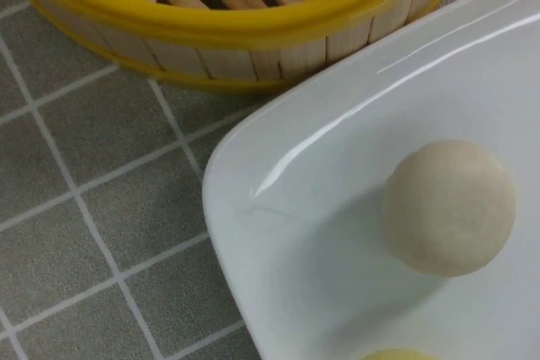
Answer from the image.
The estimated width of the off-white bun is 2 inches.
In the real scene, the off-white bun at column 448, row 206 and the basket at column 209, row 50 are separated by 4 inches, point to point.
